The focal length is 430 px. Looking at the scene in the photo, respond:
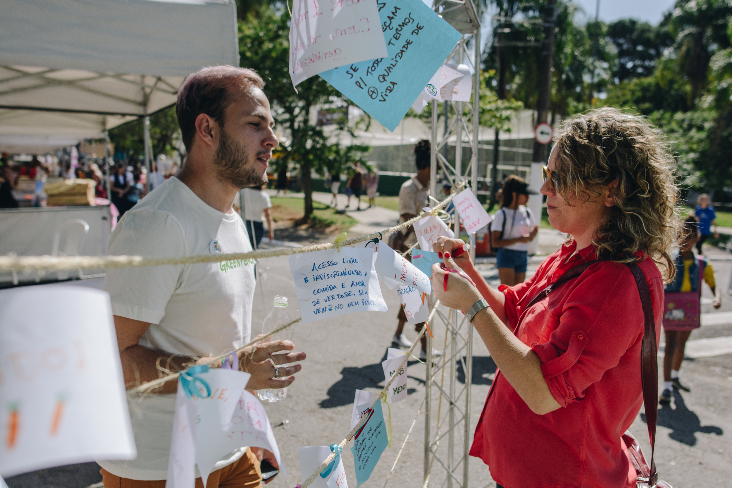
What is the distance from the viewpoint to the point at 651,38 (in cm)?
5281

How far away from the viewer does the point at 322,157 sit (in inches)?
503

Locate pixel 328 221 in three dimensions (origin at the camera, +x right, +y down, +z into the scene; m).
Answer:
(-1.24, -0.75, 14.05)

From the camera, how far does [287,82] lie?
11.9m

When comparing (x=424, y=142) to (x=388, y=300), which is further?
(x=388, y=300)

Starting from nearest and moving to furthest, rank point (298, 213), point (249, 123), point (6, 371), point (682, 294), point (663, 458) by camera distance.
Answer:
1. point (6, 371)
2. point (249, 123)
3. point (663, 458)
4. point (682, 294)
5. point (298, 213)

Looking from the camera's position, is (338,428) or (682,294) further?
(682,294)

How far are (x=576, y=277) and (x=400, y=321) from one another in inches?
132

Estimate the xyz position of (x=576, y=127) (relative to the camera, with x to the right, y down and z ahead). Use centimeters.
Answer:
(70, -39, 142)

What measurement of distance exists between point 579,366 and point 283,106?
12.3 meters

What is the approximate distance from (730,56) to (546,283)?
2545cm

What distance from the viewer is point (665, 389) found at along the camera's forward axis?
13.3 feet

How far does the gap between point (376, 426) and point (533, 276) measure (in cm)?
90

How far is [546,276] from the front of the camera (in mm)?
1618

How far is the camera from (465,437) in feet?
7.72

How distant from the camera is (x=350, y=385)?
401 centimetres

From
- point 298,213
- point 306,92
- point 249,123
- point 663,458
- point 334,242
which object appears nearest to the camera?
point 334,242

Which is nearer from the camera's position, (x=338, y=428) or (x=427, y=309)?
(x=427, y=309)

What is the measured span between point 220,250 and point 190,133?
42 centimetres

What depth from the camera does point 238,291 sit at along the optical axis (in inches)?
56.7

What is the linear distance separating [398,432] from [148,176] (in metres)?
5.52

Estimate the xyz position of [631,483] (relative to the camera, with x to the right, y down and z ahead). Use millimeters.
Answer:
(917, 825, 1471)

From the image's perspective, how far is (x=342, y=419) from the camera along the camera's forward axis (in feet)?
11.4
